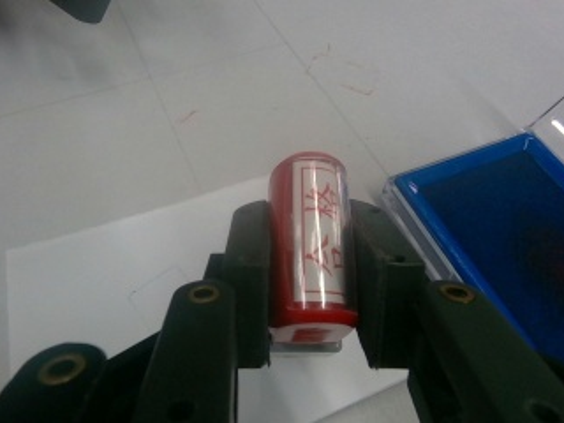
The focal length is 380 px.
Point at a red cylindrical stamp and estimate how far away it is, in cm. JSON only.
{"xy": [312, 302], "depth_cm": 8.2}
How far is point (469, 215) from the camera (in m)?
0.169
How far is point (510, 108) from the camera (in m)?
0.230
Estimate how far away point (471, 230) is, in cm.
16.5
